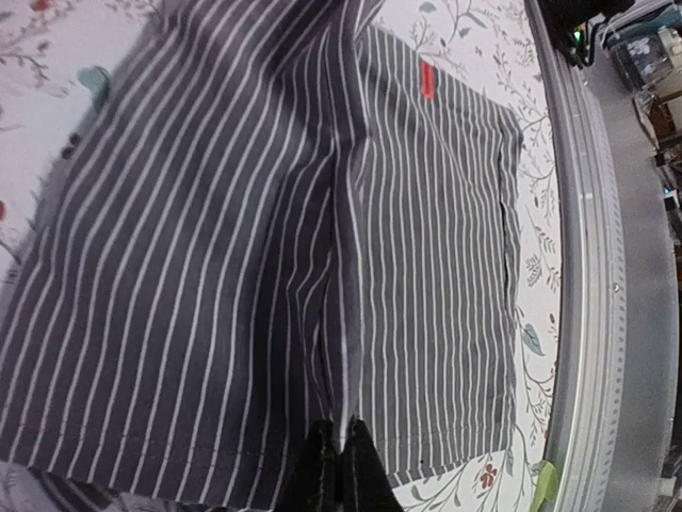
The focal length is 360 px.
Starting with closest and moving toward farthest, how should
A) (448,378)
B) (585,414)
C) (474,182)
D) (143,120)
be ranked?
1. (143,120)
2. (448,378)
3. (474,182)
4. (585,414)

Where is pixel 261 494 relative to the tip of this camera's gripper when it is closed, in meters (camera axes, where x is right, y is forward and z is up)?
(-0.028, 0.015, -0.036)

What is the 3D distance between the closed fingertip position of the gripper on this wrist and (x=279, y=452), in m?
0.037

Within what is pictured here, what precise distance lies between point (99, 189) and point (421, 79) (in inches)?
7.25

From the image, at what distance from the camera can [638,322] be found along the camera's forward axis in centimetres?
33.7

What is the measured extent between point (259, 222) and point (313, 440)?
83 mm

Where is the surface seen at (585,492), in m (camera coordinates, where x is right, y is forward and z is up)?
(0.234, 0.235, -0.228)

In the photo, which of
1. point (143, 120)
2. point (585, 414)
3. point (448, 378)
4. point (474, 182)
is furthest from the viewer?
point (585, 414)

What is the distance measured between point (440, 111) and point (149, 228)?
0.176 m

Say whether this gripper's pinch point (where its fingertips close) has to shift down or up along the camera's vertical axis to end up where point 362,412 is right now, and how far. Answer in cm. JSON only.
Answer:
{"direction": "down", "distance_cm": 1.9}

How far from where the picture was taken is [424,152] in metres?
0.193

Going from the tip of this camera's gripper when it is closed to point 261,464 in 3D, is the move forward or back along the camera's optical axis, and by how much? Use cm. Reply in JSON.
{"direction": "forward", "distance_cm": 2.0}

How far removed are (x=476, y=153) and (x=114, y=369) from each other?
22.4 cm

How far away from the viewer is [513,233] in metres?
0.219

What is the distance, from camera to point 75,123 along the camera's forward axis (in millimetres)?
111

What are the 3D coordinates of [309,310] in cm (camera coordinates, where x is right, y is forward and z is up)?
(-1.0, 12.5, -2.1)

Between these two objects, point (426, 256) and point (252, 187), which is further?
point (426, 256)

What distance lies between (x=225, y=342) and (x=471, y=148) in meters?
0.183

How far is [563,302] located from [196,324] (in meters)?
0.280

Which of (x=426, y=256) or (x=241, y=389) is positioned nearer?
(x=241, y=389)

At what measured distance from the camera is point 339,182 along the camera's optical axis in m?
0.145

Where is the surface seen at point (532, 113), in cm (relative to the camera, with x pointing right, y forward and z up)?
(17.0, 27.2, 12.0)

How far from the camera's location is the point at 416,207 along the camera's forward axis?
0.182 metres

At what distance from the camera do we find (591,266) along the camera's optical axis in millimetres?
281

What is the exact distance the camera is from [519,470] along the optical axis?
19.3 cm

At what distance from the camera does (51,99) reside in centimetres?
10.6

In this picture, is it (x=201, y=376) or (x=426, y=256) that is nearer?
(x=201, y=376)
